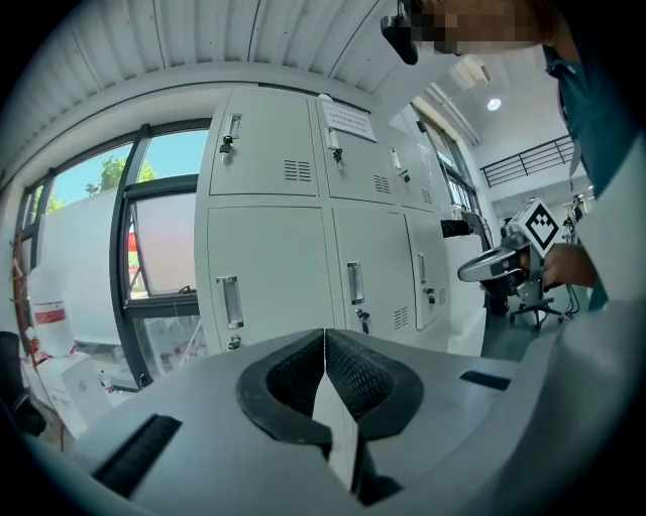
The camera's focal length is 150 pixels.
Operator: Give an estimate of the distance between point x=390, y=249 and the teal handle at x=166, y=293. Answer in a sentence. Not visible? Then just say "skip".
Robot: skip
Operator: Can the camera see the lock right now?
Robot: yes
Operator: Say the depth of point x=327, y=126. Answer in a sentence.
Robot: That's 42.6 cm.
